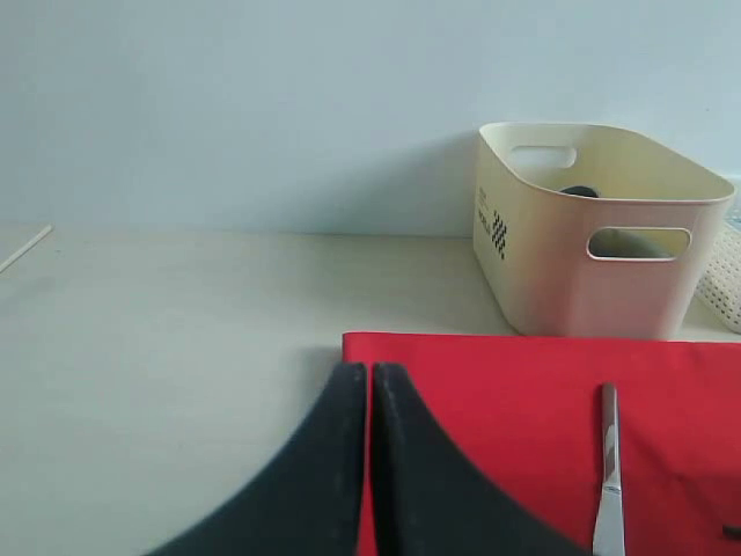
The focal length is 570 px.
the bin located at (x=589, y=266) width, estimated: 9.4in
